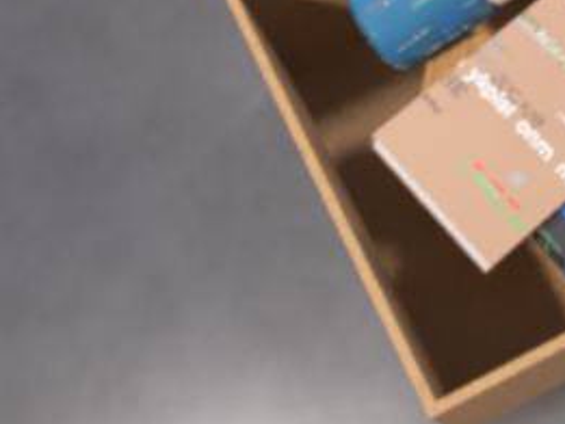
> From this vantage point, how far off is pixel column 284, row 381? (in cm)
98.5 centimetres.
> From this vantage point, how far off is pixel column 234, row 277? (in cm)
102.5 centimetres.
> From this vantage point, how far off is pixel column 518, row 265? (in cm)
95.4 centimetres.
> From this vantage point, how far off is pixel column 388, row 254? (in cm)
98.9 centimetres.
